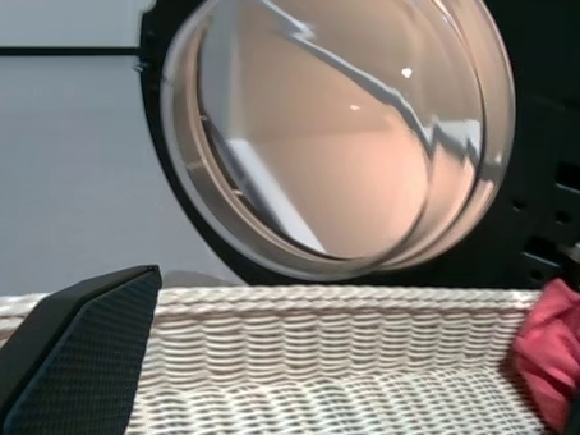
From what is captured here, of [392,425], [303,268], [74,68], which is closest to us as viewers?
[392,425]

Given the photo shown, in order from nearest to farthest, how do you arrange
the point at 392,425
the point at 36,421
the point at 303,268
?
the point at 36,421, the point at 392,425, the point at 303,268

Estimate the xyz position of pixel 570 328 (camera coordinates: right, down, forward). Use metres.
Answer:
(0.204, 0.080, 0.348)

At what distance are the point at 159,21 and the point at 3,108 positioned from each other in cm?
101.1

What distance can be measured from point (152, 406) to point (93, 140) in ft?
3.415

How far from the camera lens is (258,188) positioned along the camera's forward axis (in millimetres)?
453

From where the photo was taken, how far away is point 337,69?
361 millimetres

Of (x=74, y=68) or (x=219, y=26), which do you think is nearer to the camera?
(x=219, y=26)

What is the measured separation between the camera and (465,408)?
13.33 inches

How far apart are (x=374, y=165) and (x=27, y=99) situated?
1250mm

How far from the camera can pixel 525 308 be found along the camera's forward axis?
1.215 ft

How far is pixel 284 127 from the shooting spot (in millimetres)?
413

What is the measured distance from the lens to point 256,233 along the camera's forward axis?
1.520ft

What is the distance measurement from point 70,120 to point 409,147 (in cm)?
113.2

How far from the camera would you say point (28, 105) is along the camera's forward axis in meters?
1.317

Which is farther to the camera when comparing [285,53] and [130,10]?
[130,10]

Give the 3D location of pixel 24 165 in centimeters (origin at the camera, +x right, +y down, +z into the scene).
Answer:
(-55.4, -10.8, 107.7)

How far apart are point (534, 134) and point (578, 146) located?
0.097ft

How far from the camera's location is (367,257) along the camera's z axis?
1.328 ft

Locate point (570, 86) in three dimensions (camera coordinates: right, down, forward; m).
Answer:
(0.186, -0.087, 0.324)

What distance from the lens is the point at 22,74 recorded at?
147.9cm

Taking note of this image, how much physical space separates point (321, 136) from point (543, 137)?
0.536ft

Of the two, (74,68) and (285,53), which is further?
(74,68)
